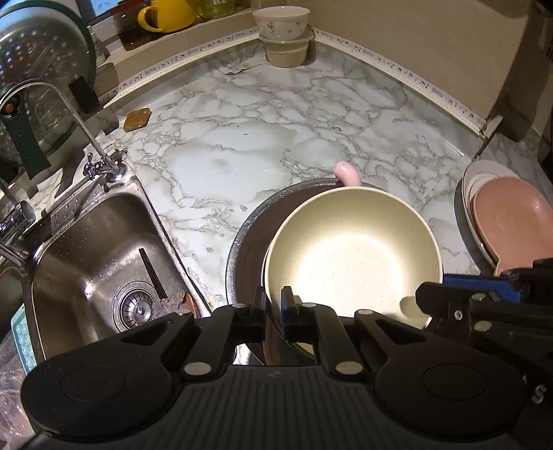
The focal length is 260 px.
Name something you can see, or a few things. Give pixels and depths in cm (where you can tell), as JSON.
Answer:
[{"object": "pink dish", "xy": [511, 221]}, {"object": "floral bowl", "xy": [281, 23], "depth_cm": 37.1}, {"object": "metal basin", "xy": [249, 235], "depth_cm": 23.1}, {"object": "white plate", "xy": [466, 193], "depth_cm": 26.2}, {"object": "cream bowl", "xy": [352, 256], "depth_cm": 18.5}, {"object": "steel sink", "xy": [93, 242], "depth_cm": 40.4}]

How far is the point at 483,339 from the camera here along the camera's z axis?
0.206 feet

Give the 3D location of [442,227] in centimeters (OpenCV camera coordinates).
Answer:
(21.6, -0.3, 28.1)

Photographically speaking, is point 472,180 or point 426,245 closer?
point 426,245

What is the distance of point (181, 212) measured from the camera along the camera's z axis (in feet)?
1.030

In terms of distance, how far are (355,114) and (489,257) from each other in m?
0.304

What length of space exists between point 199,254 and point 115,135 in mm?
334

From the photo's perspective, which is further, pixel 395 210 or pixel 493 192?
pixel 493 192

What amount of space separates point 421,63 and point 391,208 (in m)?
0.348

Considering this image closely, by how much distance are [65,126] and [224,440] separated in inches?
21.37

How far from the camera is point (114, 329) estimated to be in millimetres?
406

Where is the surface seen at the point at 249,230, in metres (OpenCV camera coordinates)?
(-0.022, 0.001, 0.233)

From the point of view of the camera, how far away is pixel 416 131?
36.9cm

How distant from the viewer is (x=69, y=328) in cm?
34.9

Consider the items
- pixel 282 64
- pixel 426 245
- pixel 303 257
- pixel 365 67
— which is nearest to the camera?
pixel 426 245

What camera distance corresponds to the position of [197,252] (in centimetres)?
28.6

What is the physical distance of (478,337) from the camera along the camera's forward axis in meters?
0.066

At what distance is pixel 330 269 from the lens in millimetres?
186
